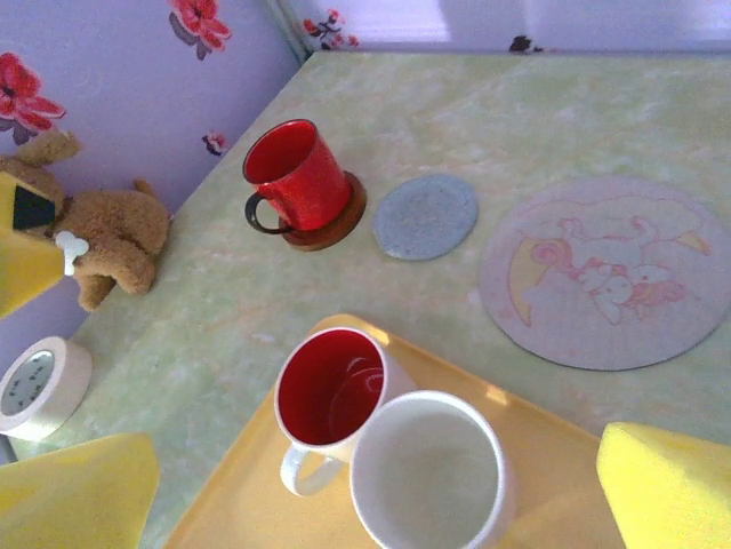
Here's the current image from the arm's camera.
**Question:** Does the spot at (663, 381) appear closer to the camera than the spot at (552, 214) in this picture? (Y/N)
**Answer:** Y

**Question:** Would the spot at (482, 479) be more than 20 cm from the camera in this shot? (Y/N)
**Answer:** Y

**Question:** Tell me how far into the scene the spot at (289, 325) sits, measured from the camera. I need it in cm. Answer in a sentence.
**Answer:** It's roughly 44.9 cm from the lens.

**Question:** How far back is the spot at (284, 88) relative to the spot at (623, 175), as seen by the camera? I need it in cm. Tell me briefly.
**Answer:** 33.5 cm.

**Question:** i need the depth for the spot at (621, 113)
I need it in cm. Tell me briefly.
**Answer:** Roughly 41.8 cm.

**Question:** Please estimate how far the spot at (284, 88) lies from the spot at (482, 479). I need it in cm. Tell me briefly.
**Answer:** Approximately 64.4 cm.

